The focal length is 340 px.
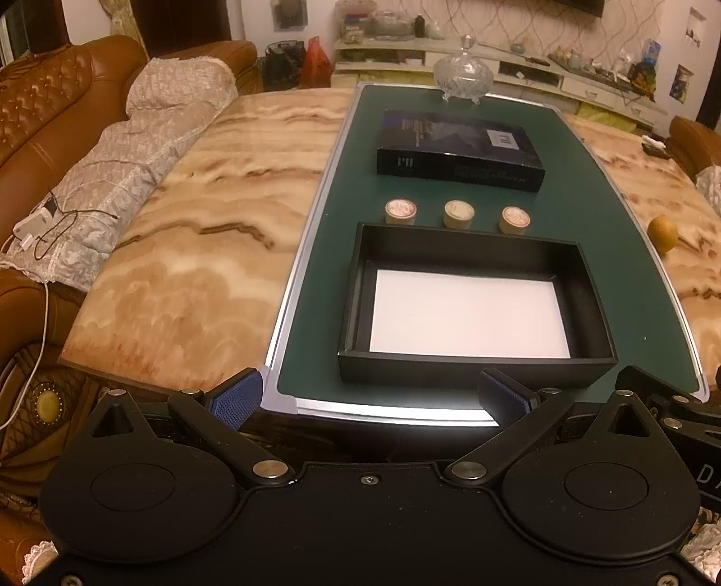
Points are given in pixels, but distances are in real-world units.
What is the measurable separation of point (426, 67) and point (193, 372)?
2.041 meters

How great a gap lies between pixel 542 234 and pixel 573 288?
4.71 inches

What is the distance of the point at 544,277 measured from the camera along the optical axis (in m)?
0.381

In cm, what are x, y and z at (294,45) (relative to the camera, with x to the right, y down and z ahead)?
(-47.9, -158.7, 172.7)

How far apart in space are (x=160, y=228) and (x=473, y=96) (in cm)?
73.5

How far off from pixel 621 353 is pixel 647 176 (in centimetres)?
61.8

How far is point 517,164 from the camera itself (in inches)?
18.15

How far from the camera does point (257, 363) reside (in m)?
0.334

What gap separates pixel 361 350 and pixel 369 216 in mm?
202

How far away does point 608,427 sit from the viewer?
2.56 inches

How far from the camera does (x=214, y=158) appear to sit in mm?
597

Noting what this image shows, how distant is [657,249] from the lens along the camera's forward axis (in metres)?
0.422

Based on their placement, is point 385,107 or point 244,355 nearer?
point 244,355

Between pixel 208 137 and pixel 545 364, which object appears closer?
pixel 545 364

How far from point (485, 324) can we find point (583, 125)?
80.1 centimetres

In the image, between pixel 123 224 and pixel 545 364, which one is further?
pixel 123 224

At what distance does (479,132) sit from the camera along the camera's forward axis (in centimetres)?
52.0

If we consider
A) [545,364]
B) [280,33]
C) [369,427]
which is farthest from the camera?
[280,33]

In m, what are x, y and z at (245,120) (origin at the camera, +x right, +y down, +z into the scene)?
(-0.300, -0.414, 0.707)

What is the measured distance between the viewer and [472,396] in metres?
0.299

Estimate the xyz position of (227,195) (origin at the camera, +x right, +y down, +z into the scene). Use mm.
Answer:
(-235, -158, 513)

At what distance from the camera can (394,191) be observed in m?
0.487

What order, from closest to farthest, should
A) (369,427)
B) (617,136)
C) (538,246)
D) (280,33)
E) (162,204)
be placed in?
1. (369,427)
2. (538,246)
3. (162,204)
4. (617,136)
5. (280,33)
